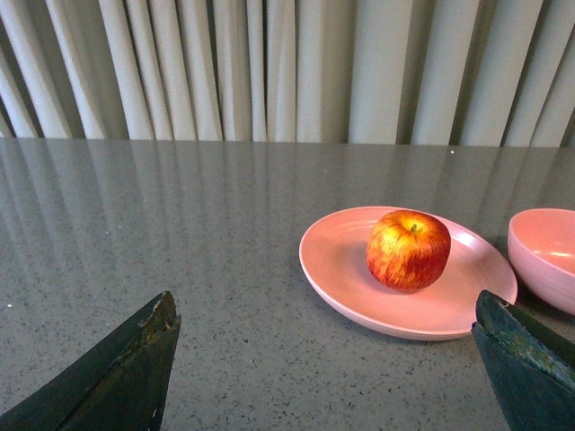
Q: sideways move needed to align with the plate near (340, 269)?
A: It's 0.044 m right.
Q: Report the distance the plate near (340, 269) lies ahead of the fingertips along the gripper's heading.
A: Approximately 0.206 m.
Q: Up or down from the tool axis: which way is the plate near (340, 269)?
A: It's down in the gripper's frame.
